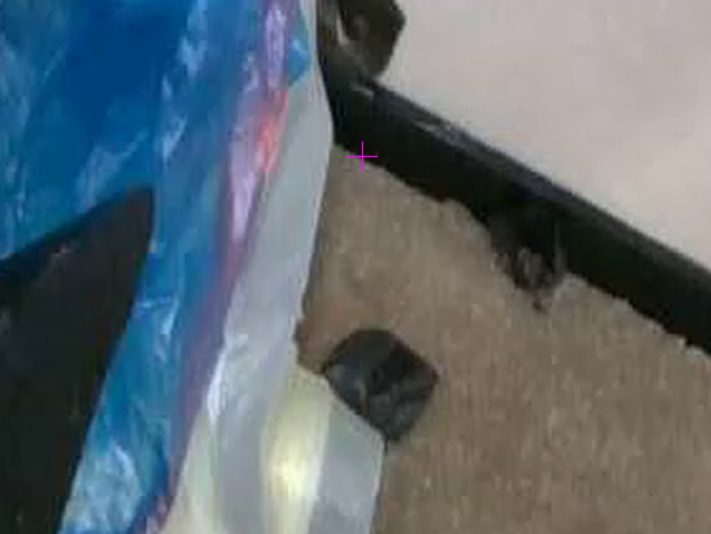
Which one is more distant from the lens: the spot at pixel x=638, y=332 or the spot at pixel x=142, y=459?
The spot at pixel x=638, y=332 is farther.

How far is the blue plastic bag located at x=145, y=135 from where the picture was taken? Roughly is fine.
0.33 meters from the camera.

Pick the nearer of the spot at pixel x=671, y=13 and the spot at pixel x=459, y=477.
Pretty sure it's the spot at pixel x=671, y=13.

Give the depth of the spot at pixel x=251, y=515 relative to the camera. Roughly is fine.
Looks like 0.38 meters.

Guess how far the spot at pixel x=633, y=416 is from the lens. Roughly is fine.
Maybe 0.51 meters.

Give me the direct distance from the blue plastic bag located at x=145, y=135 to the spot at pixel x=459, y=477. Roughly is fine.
They're about 0.24 meters apart.

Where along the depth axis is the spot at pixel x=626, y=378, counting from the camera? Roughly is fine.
Depth: 0.52 meters.

